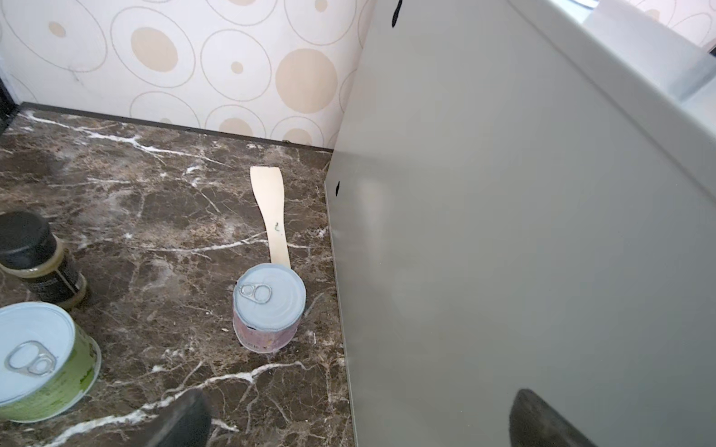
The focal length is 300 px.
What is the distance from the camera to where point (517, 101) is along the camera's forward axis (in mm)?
148

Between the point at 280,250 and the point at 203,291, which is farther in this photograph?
the point at 280,250

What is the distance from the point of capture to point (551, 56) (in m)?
0.132

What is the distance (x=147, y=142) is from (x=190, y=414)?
50.2 centimetres

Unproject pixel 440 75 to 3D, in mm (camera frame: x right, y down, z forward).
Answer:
(57, -95, 213)

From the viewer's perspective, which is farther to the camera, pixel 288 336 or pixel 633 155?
pixel 288 336

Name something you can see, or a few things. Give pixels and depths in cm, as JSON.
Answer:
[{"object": "pale purple can", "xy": [268, 306], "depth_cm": 31.4}, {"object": "wooden spatula", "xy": [271, 212], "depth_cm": 46.1}, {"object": "green can", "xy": [17, 360], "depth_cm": 23.0}, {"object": "dark-capped bottle", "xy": [28, 256], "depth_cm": 24.3}]

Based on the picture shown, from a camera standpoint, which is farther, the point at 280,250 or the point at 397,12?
the point at 280,250

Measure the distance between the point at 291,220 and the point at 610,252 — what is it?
0.408 metres

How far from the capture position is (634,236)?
0.323 feet

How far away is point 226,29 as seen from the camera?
0.453 m

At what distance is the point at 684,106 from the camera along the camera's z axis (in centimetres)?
9.1

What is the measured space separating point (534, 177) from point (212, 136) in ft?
1.696

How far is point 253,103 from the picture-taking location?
539 mm

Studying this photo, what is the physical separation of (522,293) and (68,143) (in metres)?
0.574

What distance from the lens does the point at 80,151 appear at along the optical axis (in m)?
0.425

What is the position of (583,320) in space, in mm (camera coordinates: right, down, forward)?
(83, 34, 112)

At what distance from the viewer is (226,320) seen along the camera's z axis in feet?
1.152
